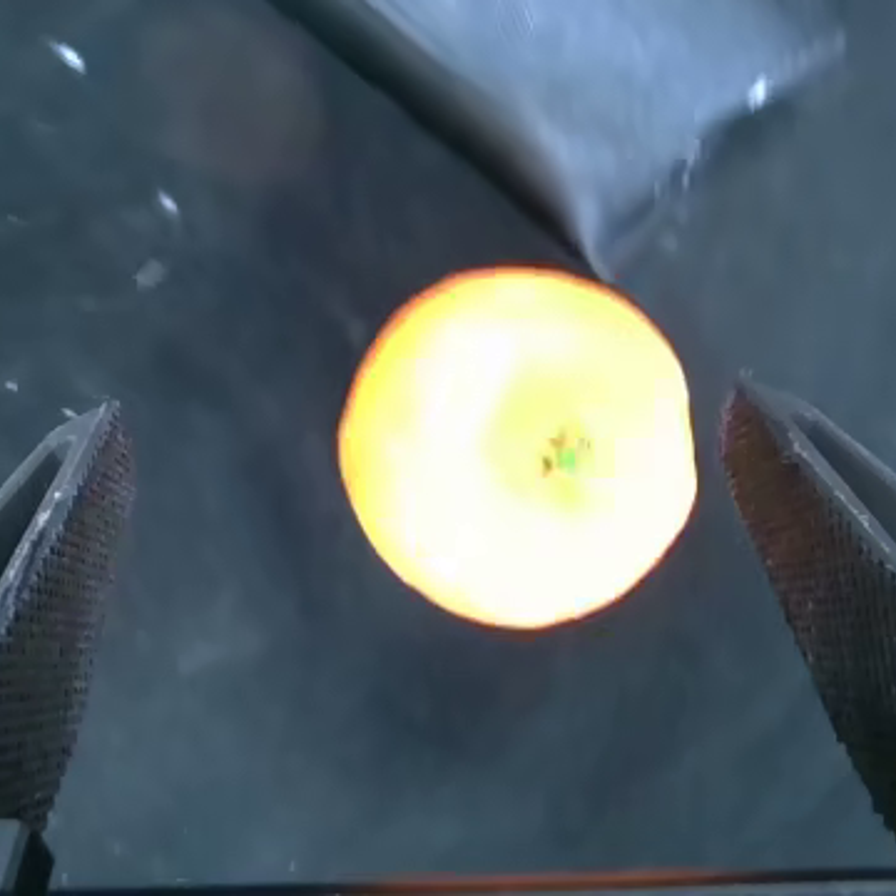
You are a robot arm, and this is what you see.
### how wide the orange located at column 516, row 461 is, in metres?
0.070 metres.

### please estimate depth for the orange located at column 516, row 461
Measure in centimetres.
14.7 centimetres.

